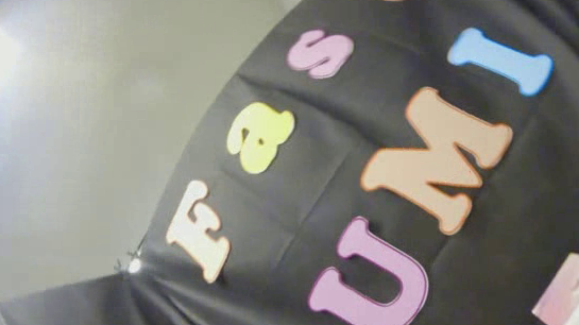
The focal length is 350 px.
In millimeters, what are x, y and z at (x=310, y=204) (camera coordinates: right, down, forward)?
(62, 140, 1012)

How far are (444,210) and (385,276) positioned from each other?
26.0 centimetres

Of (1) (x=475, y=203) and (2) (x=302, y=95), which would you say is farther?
(2) (x=302, y=95)

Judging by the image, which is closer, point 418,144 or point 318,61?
point 418,144

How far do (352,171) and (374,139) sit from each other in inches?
4.77

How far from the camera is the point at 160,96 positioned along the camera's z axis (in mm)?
1622

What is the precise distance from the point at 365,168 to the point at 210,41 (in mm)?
1147

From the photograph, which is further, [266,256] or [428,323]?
[266,256]

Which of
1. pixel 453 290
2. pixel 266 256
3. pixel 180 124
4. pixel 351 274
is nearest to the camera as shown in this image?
pixel 453 290

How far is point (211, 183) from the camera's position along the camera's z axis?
1234mm

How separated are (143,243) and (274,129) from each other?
2.619 feet

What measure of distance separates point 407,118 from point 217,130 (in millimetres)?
684

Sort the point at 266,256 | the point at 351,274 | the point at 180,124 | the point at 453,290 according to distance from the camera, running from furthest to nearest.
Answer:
the point at 180,124 → the point at 266,256 → the point at 351,274 → the point at 453,290

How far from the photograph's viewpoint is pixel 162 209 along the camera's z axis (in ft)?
4.46

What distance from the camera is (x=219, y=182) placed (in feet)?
3.99

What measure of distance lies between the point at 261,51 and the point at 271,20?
302 mm

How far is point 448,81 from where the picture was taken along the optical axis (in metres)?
0.92

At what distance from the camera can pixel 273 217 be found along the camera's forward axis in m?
1.07

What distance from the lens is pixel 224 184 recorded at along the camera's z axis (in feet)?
3.94

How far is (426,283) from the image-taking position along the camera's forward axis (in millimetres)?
794

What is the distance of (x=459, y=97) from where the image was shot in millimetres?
893

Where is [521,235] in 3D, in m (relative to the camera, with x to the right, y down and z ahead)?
(0.571, 0.186, 0.710)

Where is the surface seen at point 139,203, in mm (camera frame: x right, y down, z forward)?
(-701, 154, 1508)
